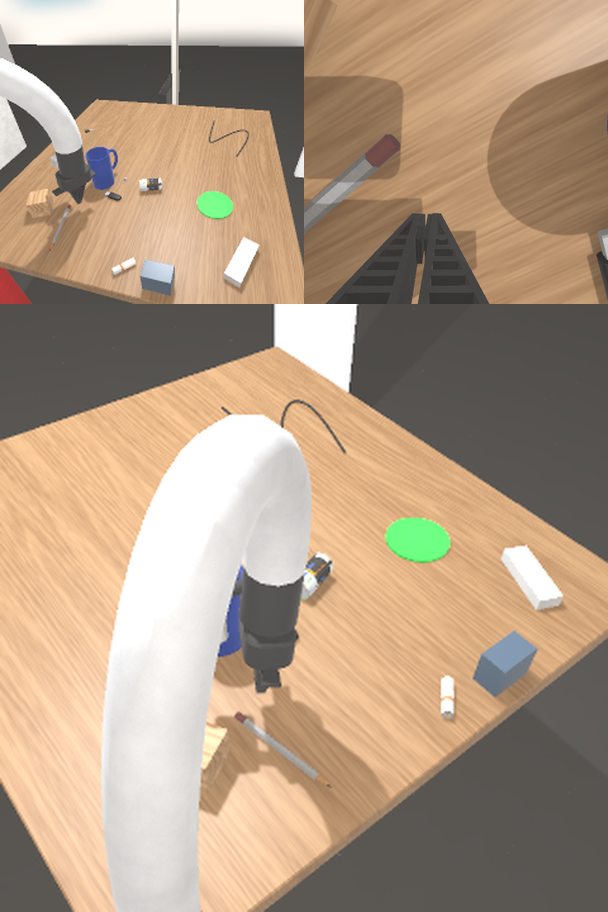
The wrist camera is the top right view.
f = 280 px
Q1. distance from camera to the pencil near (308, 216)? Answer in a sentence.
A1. It's about 124 millimetres away.

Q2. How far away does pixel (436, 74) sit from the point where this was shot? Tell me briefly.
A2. Roughly 115 millimetres from the viewpoint.

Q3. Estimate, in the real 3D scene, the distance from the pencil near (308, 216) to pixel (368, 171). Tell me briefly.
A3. Looks like 35 millimetres.

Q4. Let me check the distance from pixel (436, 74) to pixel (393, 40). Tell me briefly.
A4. Looks like 22 millimetres.

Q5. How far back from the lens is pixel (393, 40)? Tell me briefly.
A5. Approximately 113 millimetres.

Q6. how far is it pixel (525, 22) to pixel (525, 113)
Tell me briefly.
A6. roughly 36 millimetres

